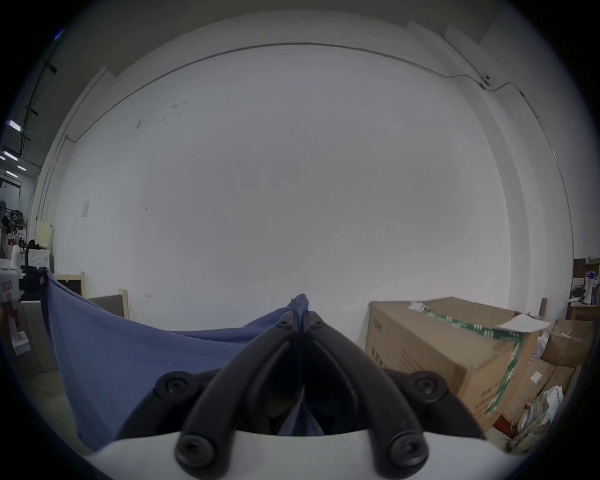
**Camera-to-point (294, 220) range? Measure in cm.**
83.1 cm

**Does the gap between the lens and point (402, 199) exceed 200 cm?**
no

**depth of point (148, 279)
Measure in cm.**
81.7 cm

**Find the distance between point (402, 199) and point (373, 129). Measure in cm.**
46.3 cm

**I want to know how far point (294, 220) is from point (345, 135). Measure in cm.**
57.8 cm

